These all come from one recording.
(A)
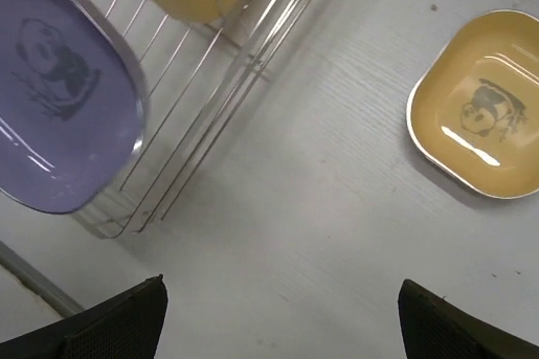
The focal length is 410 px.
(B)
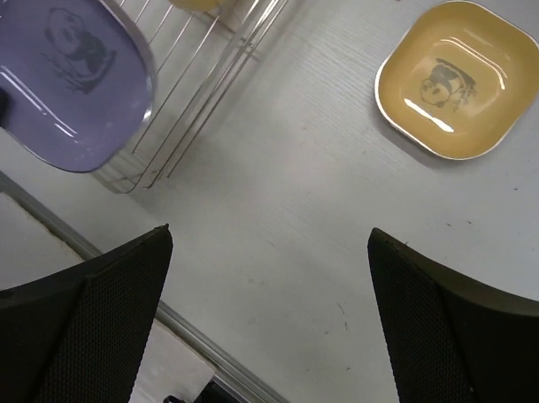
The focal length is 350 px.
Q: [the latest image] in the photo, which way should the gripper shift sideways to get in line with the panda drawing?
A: right
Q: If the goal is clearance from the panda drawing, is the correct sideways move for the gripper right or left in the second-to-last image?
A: left
